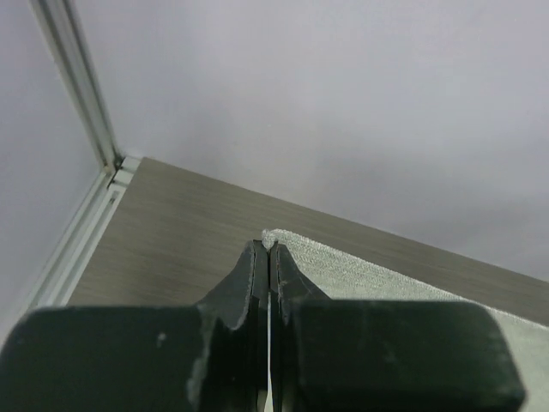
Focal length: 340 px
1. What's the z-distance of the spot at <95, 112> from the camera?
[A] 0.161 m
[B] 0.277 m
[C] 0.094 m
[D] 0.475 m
[D] 0.475 m
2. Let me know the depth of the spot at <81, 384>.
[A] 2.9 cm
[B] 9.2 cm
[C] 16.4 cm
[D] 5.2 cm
[A] 2.9 cm
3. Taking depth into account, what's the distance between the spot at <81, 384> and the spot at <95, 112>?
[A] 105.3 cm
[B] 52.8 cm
[B] 52.8 cm
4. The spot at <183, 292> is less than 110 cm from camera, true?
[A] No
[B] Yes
[B] Yes
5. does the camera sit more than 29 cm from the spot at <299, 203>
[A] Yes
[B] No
[A] Yes
